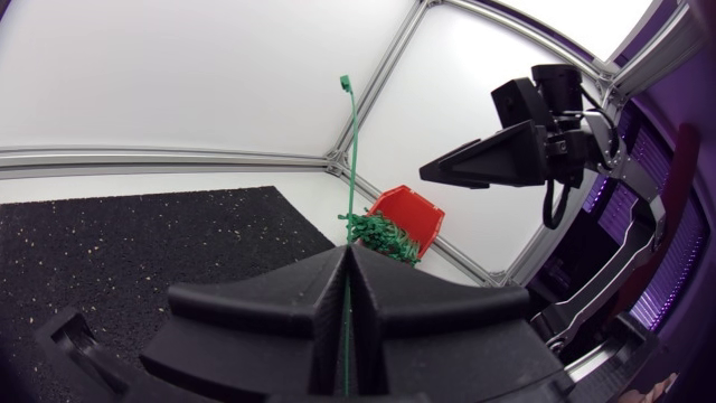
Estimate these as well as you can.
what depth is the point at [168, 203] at 12.9 inches
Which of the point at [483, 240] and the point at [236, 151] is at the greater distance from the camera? The point at [483, 240]
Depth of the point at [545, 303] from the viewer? 36.7 inches
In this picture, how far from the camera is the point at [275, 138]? 26.3 inches
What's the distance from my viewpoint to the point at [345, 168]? 34.7 inches
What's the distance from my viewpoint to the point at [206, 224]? 13.5 inches
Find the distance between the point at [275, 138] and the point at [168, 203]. 15.1 inches
